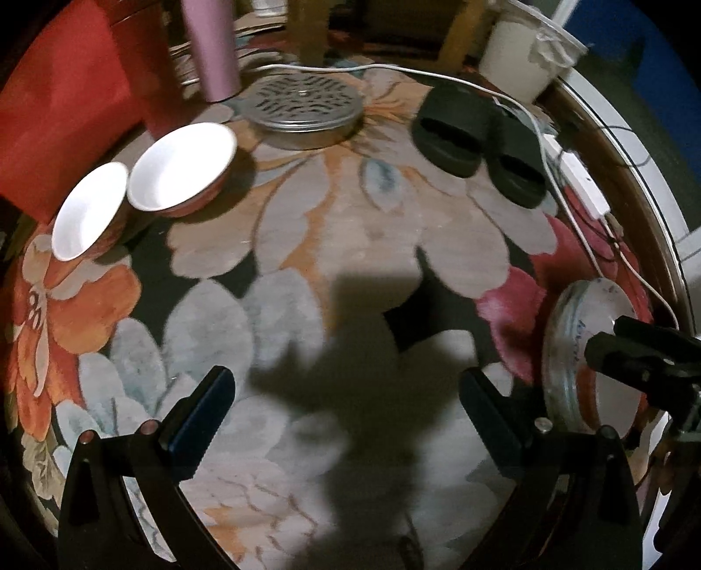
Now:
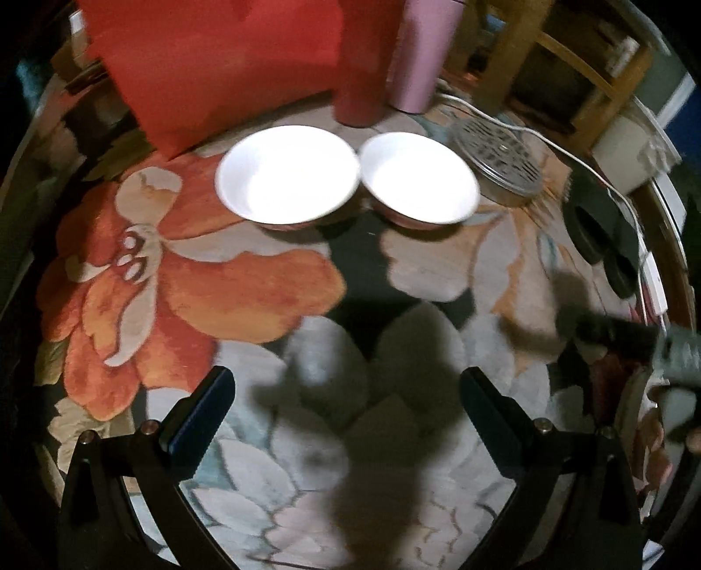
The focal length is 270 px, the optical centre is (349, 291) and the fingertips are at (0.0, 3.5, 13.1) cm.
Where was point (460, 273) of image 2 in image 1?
[243, 239]
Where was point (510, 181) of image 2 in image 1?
[302, 122]
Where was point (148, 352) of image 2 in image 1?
[50, 378]
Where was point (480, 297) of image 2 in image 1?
[264, 256]
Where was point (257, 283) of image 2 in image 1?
[92, 304]
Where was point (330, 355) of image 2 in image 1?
[135, 349]
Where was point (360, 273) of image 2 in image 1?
[151, 271]
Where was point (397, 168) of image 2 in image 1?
[171, 165]
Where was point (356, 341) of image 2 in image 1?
[151, 333]
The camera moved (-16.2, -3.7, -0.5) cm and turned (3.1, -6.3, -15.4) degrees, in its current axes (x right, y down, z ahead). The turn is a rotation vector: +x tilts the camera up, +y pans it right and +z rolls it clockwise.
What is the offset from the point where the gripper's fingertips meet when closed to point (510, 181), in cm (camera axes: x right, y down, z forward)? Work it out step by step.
In image 1: (302, 122)
Lens distortion: too large to triangulate
Depth ≈ 24.7 cm
Right of the camera ≈ 18.2 cm
Down from the camera ≈ -12.5 cm
Offset = (right, down, depth) − fingertips = (18.2, -12.5, 24.7) − (0.0, 3.5, 13.1) = (18.2, -16.0, 11.6) cm
If I closed now, would that point be between the fingertips? no
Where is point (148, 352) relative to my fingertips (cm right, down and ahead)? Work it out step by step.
In image 1: (50, 378)
Lens distortion: too large to triangulate
Depth ≈ 18.1 cm
Right of the camera ≈ -17.3 cm
Down from the camera ≈ 5.3 cm
Offset = (right, down, depth) − fingertips = (-17.3, 5.3, 18.1) − (0.0, 3.5, 13.1) = (-17.3, 1.8, 5.0) cm
If I closed now, would that point be between the fingertips? no
